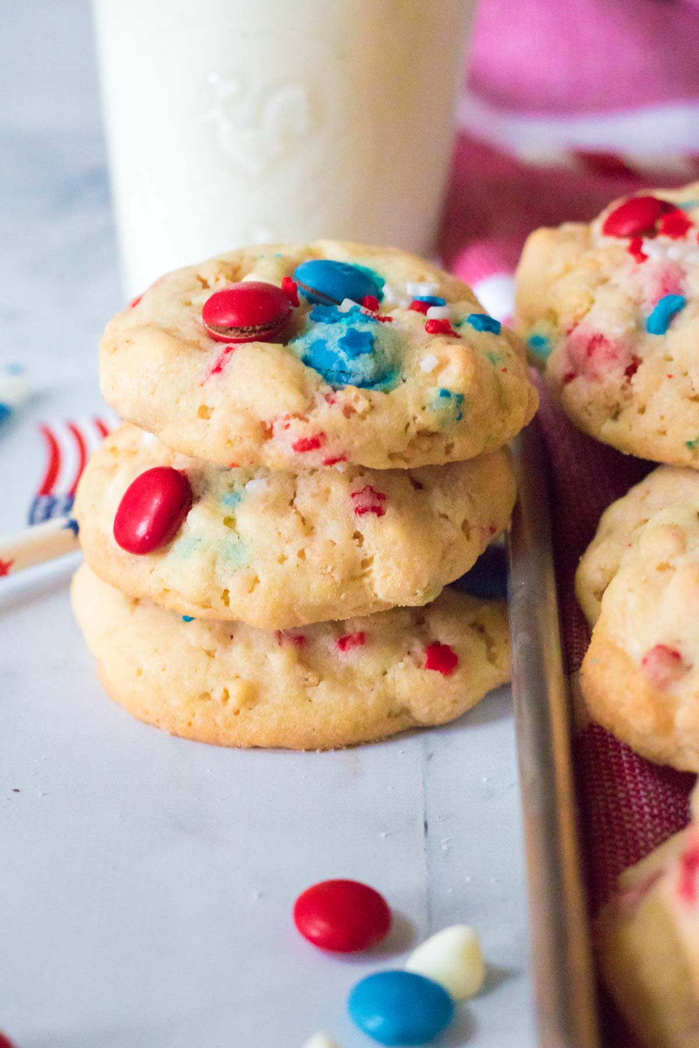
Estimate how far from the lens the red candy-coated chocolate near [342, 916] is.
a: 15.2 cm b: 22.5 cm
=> b
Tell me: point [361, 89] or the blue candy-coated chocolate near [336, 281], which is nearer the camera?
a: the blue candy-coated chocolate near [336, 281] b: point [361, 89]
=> a
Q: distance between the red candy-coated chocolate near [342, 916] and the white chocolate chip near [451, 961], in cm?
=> 1.6 cm
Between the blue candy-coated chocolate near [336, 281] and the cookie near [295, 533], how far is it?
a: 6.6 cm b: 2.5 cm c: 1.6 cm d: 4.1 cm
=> d
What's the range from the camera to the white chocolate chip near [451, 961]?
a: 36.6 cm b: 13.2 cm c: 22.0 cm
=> c
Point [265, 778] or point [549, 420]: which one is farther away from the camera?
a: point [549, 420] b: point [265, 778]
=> a
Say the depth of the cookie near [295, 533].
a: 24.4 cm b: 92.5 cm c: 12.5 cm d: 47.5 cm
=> a
